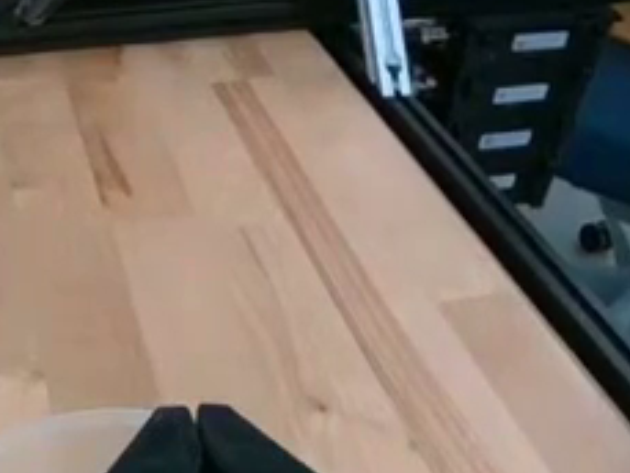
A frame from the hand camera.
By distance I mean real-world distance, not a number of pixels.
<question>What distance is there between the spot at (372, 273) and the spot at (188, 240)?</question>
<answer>roughly 93 millimetres</answer>
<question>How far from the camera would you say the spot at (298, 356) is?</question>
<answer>roughly 403 millimetres</answer>
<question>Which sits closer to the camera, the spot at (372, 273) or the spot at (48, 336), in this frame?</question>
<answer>the spot at (48, 336)</answer>
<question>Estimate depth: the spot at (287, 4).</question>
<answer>roughly 668 millimetres</answer>
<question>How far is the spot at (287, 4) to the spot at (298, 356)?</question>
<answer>roughly 346 millimetres</answer>
